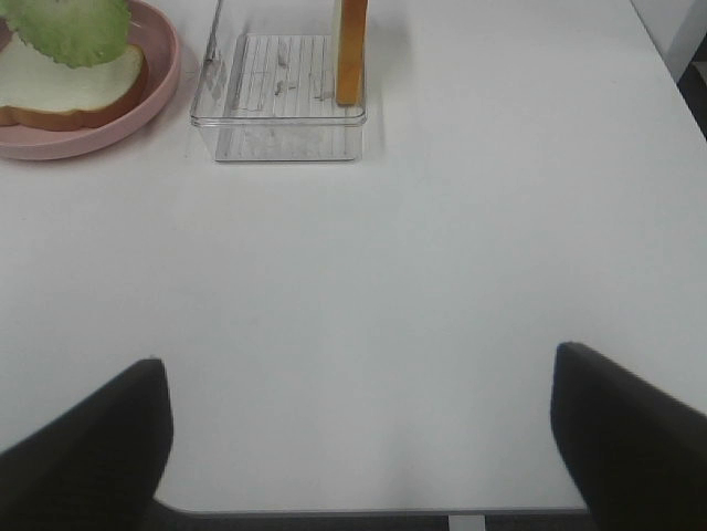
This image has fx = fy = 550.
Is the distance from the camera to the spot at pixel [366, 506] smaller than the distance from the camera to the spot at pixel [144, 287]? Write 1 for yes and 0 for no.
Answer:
1
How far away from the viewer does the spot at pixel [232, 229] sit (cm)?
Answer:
The depth of the spot at pixel [232, 229] is 41.2cm.
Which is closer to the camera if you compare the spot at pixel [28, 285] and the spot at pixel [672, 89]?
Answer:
Comparing how far the spot at pixel [28, 285] and the spot at pixel [672, 89] are from the camera, the nearer is the spot at pixel [28, 285].
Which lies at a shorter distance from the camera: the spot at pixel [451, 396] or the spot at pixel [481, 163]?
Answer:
Of the spot at pixel [451, 396] and the spot at pixel [481, 163], nearest the camera position is the spot at pixel [451, 396].
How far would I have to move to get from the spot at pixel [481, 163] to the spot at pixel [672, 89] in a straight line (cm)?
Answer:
The distance separating the spot at pixel [481, 163] and the spot at pixel [672, 89] is roughly 20.2cm.
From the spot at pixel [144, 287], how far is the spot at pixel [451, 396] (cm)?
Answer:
The 3D distance between the spot at pixel [144, 287] and the spot at pixel [451, 396] comes to 21.9cm.
